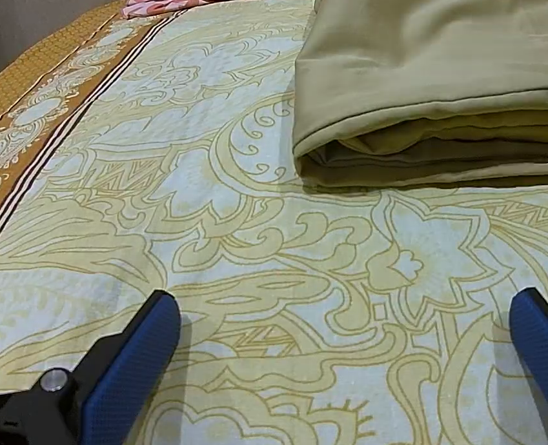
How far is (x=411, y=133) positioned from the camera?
14.6cm

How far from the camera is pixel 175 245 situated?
5.73 inches

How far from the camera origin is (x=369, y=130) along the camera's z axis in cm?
13.8

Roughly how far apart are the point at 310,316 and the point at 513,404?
6.5 centimetres

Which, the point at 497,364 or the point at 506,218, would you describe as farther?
the point at 506,218

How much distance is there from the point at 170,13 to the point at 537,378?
18.17 inches

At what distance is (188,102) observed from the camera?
0.741 ft

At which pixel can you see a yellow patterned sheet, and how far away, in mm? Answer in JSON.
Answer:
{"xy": [218, 217], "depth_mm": 153}

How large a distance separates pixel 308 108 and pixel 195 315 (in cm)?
9.2

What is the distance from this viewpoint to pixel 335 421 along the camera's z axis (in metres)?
0.095

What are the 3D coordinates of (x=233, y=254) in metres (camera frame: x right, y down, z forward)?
(-0.014, 0.011, 0.139)

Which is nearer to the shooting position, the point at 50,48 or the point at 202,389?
the point at 202,389

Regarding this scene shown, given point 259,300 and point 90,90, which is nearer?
point 259,300

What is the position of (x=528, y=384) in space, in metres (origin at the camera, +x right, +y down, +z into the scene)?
(0.069, 0.049, 0.089)

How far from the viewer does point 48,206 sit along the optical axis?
0.565 feet

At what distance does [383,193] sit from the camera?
0.495 ft

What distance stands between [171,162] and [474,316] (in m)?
0.145

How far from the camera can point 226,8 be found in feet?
1.203
